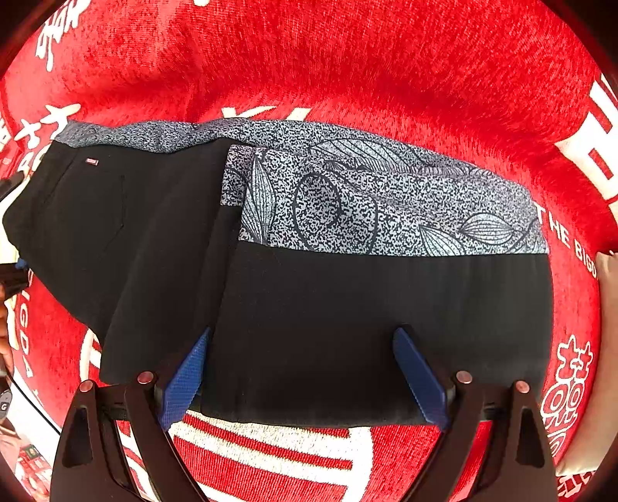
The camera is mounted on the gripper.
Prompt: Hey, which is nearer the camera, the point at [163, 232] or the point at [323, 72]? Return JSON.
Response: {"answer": "point at [163, 232]"}

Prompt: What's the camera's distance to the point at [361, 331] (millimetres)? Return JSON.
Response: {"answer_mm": 114}

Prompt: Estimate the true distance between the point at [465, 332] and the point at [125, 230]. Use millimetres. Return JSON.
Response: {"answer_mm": 244}

